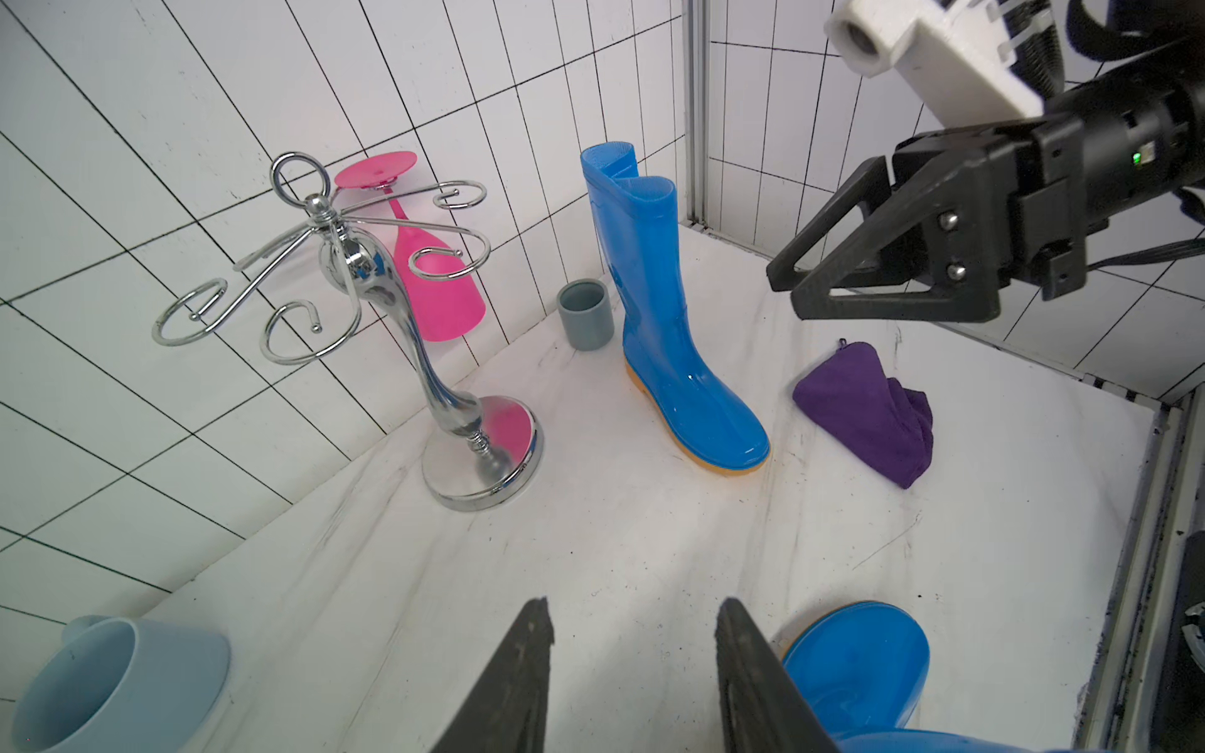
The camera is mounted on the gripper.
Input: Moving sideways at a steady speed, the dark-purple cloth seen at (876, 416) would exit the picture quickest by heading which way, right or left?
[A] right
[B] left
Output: [A] right
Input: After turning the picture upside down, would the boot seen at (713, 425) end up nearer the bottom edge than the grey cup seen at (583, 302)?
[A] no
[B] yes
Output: [A] no
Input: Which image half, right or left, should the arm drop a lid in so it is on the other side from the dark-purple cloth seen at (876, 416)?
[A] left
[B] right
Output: [A] left
